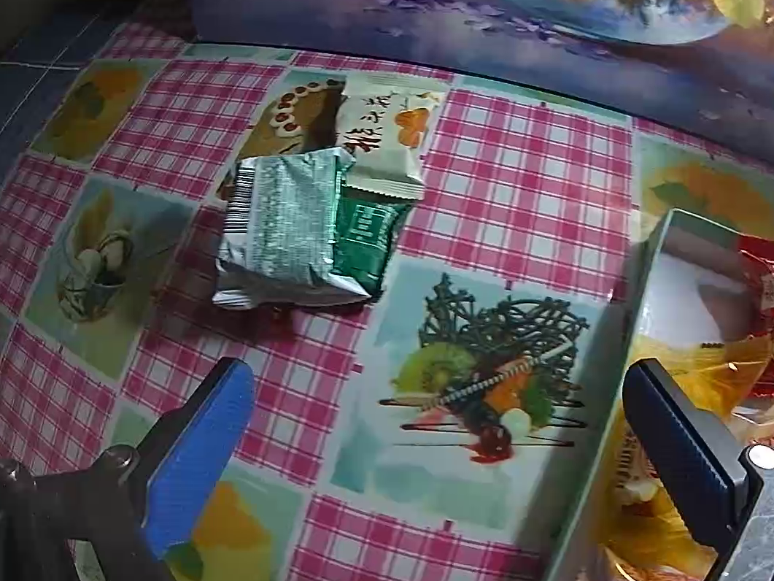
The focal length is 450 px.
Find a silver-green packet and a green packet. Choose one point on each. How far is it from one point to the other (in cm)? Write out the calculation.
Silver-green packet: at (281, 209), depth ≈ 18.5 cm
Green packet: at (370, 219), depth ≈ 21.2 cm
Offset in the image plane ≈ 3.5 cm
Depth offset = 21.2 - 18.5 = 2.7 cm
Total distance = √(offset in the image plane² + depth offset²) = √(3.5² + 2.7²) = 4.4 cm
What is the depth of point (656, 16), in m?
0.23
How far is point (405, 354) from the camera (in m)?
0.21
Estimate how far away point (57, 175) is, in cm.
26.7
